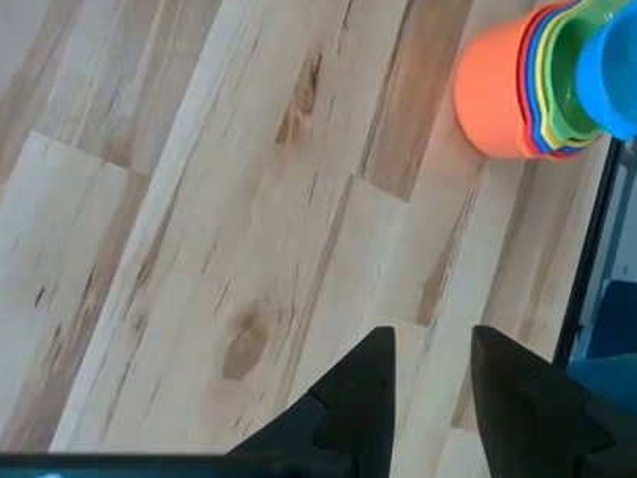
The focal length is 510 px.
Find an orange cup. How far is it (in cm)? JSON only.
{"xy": [486, 92], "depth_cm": 28.5}
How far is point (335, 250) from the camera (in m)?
0.271
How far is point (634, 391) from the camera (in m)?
0.896
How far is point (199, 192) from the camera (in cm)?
22.5
